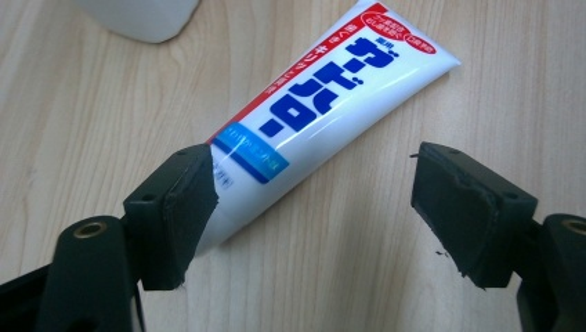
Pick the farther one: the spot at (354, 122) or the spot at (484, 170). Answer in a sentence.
Out of the spot at (354, 122) and the spot at (484, 170), the one further from the camera is the spot at (354, 122).
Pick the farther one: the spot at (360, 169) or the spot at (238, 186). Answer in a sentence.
Out of the spot at (360, 169) and the spot at (238, 186), the one further from the camera is the spot at (360, 169).
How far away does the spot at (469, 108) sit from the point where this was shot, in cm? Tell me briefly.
The scene depth at the spot at (469, 108) is 14.6 cm.
